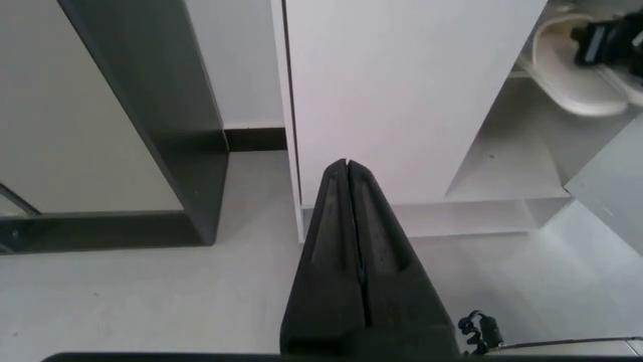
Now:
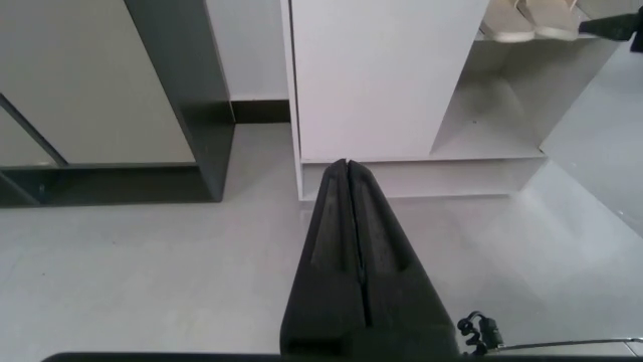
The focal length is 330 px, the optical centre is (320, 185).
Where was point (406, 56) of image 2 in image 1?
[422, 101]
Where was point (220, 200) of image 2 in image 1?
[212, 243]
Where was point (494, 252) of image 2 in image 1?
[514, 300]
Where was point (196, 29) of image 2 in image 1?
[182, 60]
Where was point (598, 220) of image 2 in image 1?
[626, 261]
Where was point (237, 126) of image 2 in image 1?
[231, 154]
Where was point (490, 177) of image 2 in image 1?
[508, 214]
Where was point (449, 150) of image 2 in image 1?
[465, 191]
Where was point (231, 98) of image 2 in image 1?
[224, 126]
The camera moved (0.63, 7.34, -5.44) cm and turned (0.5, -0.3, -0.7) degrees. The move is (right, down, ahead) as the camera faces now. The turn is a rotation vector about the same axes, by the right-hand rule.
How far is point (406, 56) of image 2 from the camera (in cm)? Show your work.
Same point in image 1: (422, 101)
Lens distortion: small
Corrected for the turn = (422, 101) rotated by (-0.5, 0.3, 0.7) degrees = (425, 105)
Shift in y = 105 - 56 = 49 px
Pixels from centre = 105 - 185 = -80 px
Depth = (focal length · move down - pixels from centre · move ahead) / shift = (330 · 7.34 - (-80) · (-5.44)) / 49 = (2422.2 - 435.2) / 49 = 1987 / 49 = 40.6 cm
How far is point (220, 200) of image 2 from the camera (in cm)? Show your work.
Same point in image 1: (212, 243)
Lens distortion: small
Corrected for the turn = (212, 243) rotated by (-0.5, 0.3, 0.7) degrees = (213, 245)
Shift in y = 245 - 200 = 45 px
Pixels from centre = 245 - 185 = 60 px
Depth = (focal length · move down - pixels from centre · move ahead) / shift = (330 · 7.34 - 60 · (-5.44)) / 45 = (2422.2 - (-326.4)) / 45 = 2748.6 / 45 = 61.1 cm
